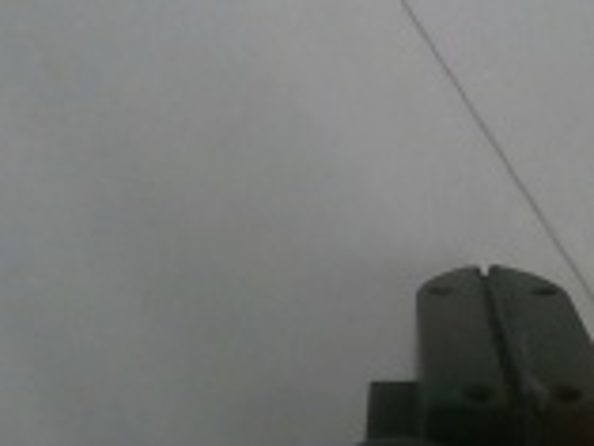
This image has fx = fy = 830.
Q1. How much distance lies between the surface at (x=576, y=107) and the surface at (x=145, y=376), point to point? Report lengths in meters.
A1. 0.075 meters

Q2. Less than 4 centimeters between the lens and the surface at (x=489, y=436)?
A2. No

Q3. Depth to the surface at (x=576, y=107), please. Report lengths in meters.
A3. 0.116 meters

